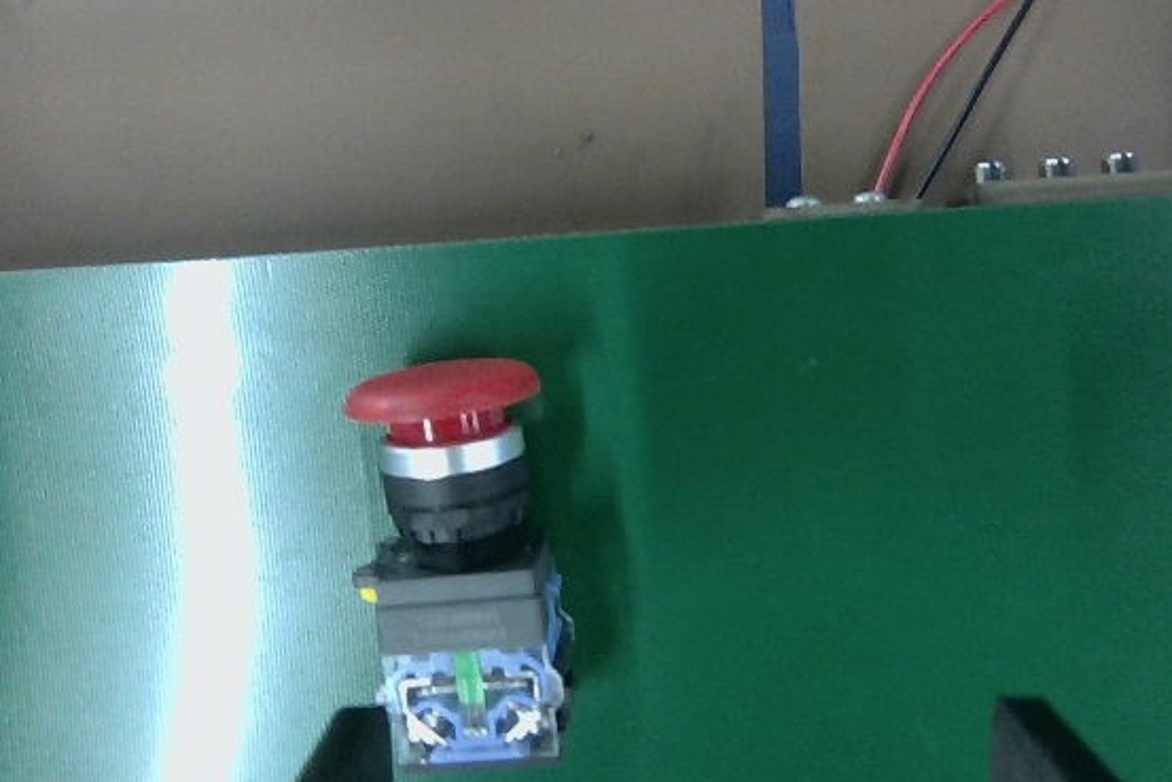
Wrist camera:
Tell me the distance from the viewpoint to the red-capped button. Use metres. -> 0.199
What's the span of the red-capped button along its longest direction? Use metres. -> 0.040
